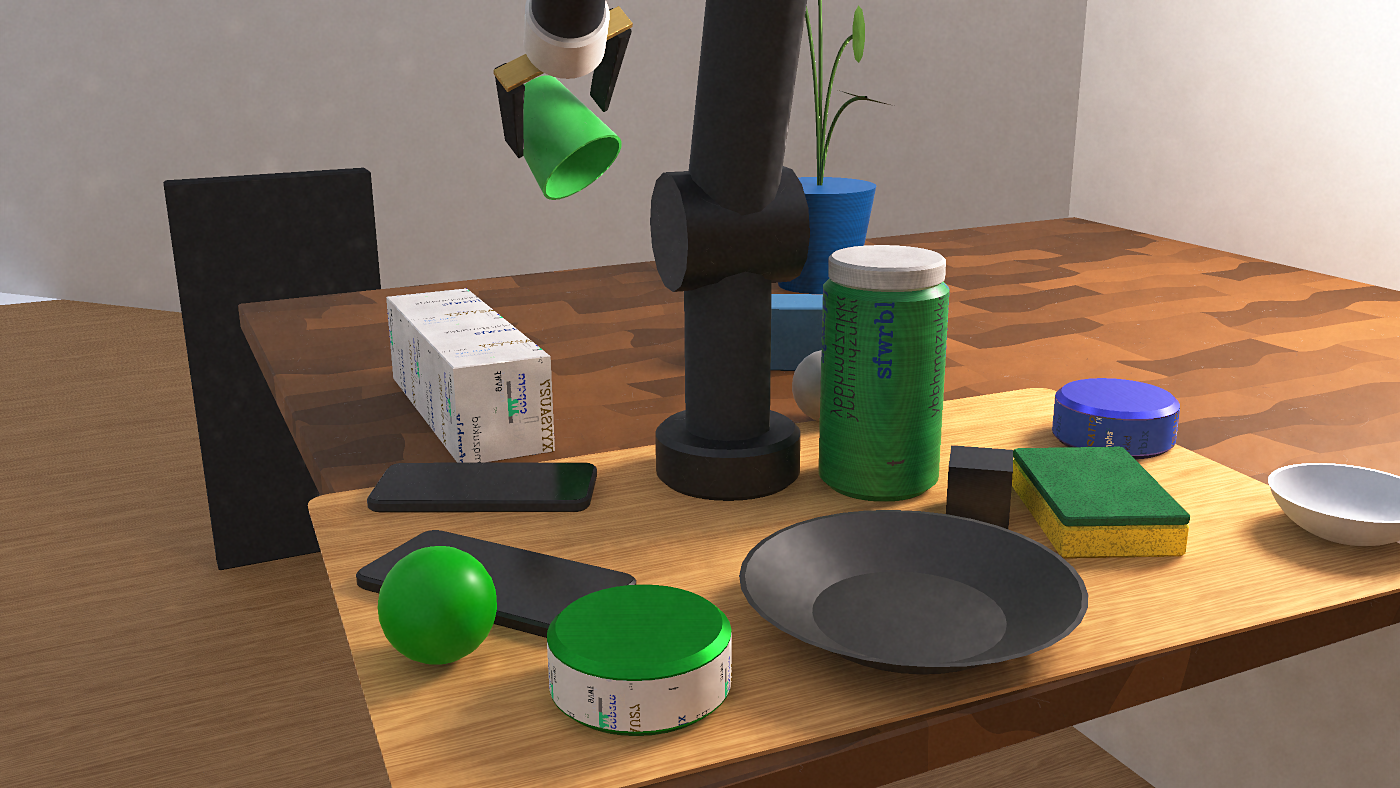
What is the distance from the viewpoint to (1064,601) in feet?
2.043

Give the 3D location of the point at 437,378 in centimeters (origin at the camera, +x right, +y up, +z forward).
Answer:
(-18.8, 1.1, 89.0)

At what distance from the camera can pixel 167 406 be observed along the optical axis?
11.321 feet

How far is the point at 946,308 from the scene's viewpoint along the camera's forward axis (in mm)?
771

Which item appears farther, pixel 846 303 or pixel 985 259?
pixel 985 259

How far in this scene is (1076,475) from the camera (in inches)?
30.06

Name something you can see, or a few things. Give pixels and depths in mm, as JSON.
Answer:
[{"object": "can", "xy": [1116, 416], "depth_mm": 850}, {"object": "jar", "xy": [882, 371], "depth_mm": 761}]

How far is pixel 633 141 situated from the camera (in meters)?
3.613

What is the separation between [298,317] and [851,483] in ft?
2.299

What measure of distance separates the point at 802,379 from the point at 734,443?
0.455 feet

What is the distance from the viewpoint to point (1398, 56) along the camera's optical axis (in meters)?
1.299

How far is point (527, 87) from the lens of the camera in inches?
46.00

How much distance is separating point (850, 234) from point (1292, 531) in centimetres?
65.5

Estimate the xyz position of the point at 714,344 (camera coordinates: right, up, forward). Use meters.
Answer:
(0.009, 0.031, 0.783)

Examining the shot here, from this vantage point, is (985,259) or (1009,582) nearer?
(1009,582)

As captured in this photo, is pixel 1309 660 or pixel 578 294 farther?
pixel 1309 660

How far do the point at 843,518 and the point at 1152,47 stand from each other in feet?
3.747

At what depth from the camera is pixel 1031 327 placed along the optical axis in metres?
1.203
